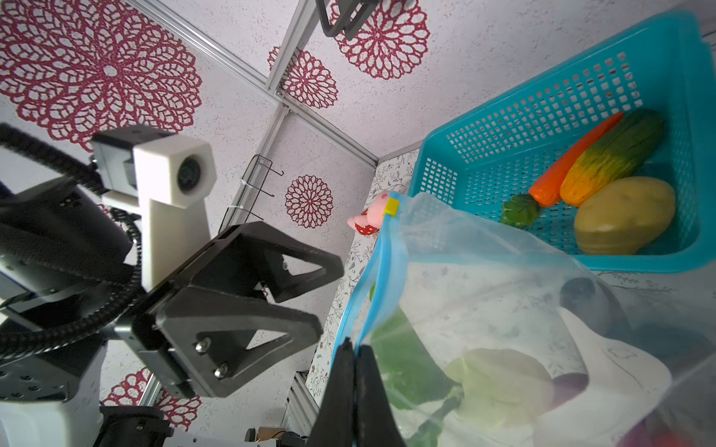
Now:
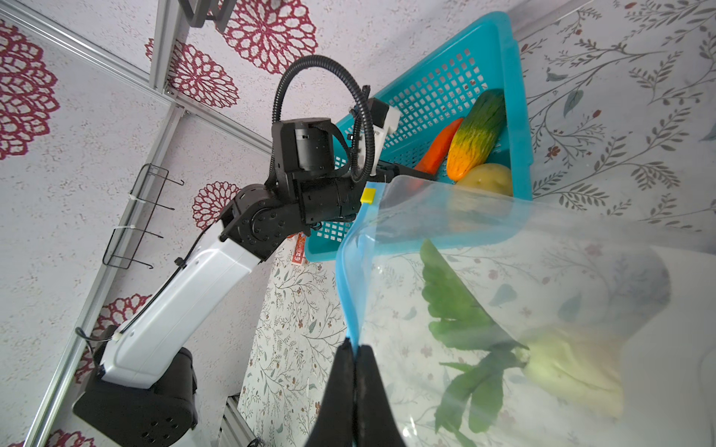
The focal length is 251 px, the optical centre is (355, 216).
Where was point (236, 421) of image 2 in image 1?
[304, 396]
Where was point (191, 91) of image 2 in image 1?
[297, 92]
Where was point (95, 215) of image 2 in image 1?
[215, 194]
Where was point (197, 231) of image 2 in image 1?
[286, 218]
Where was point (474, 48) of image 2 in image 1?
[633, 52]
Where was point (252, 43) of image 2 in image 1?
[363, 49]
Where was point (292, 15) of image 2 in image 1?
[409, 21]
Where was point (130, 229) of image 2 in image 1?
[239, 209]
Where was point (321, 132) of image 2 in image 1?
moved
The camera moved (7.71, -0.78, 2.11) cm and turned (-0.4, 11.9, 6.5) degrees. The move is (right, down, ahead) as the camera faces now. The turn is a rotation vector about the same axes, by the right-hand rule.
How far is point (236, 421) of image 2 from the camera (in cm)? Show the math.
Same point in image 1: (304, 396)
Lens distortion: small, but non-square pixels can throw off triangulation
Depth ≈ 65.1 cm
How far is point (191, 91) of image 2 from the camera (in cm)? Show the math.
Same point in image 1: (297, 92)
Lens distortion: small
With the camera's turn undone = (297, 92) rotated by (0.4, -11.9, -6.5) degrees = (223, 91)
Disparity in x = 223 - 191 = 32 px
Pixels from centre = 223 - 355 = -132 px
Depth = (focal length × move right - pixels from centre × move ahead) / disparity = (251 × 7.71 - (-132) × 2.11) / 32 = (1935.21 - (-278.52)) / 32 = 2213.73 / 32 = 69.2 cm
